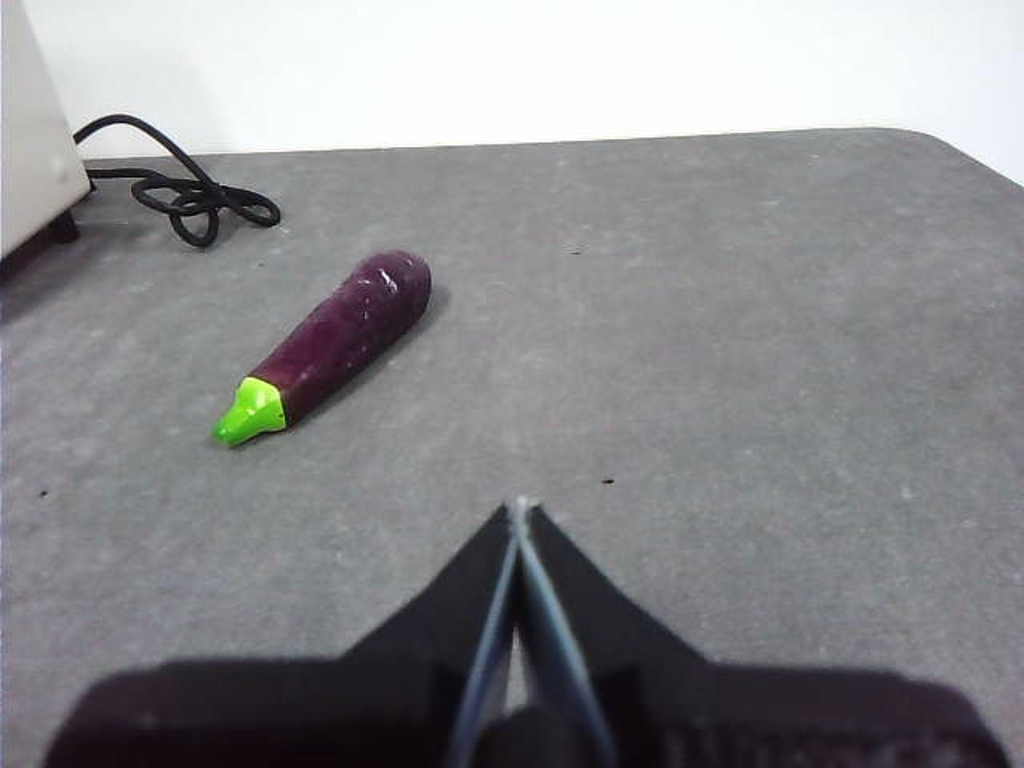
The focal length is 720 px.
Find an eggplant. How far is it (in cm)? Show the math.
Position in the image: (378, 303)
Endpoints: (297, 326), (350, 379)
Size in the image = √((350 - 297)² + (379 - 326)²) = 75 px
Physical size ≈ 3.7 cm
Depth = focal length · physical size / size in the image = 720 · 3.7 / 75 = 35.5 cm
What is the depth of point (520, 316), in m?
0.439
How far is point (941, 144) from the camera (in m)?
0.705
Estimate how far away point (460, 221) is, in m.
0.570
